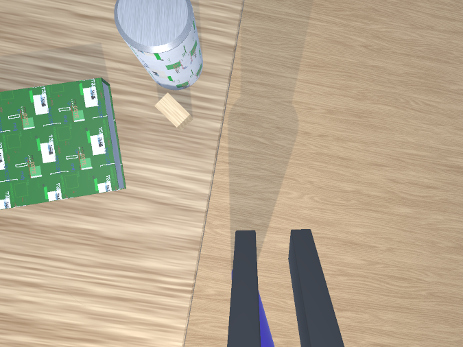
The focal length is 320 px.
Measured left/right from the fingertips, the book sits 21.0 centimeters to the left.
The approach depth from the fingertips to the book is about 24.1 centimeters.
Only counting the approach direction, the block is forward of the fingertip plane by 26.4 centimeters.
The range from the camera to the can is 26.4 centimeters.
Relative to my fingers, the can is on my left.
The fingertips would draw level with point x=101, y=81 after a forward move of 28.6 centimeters.
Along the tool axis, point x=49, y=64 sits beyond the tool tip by 32.0 centimeters.
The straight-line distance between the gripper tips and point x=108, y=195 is 33.4 centimeters.
